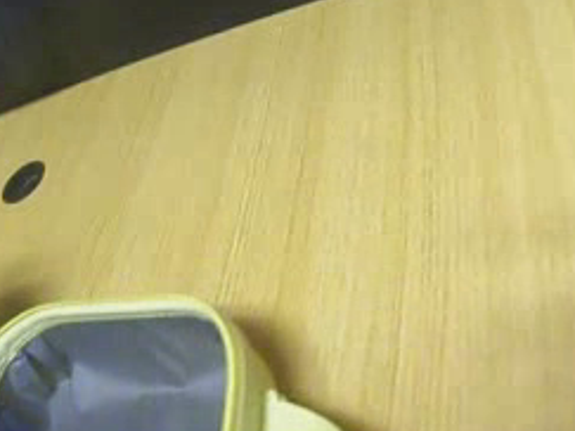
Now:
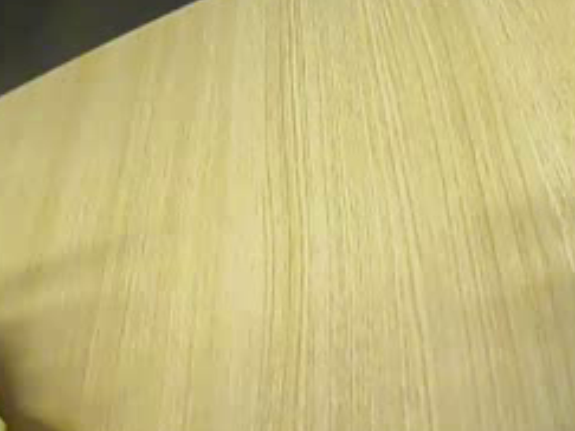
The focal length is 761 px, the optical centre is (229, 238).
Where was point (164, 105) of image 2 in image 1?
[452, 63]
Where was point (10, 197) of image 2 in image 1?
[252, 146]
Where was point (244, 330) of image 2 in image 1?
out of view
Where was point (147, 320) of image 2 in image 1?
[474, 301]
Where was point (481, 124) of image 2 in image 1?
out of view
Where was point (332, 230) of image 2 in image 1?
out of view
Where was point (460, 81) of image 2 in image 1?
out of view
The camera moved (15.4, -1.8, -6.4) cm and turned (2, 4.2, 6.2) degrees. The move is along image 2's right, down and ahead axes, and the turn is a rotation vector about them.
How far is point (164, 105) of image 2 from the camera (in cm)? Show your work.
Match in image 1: (452, 63)
Lens distortion: too large to triangulate
Depth ≈ 58.2 cm
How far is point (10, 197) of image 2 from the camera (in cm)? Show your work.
Match in image 1: (252, 146)
Lens distortion: too large to triangulate
Depth ≈ 62.7 cm
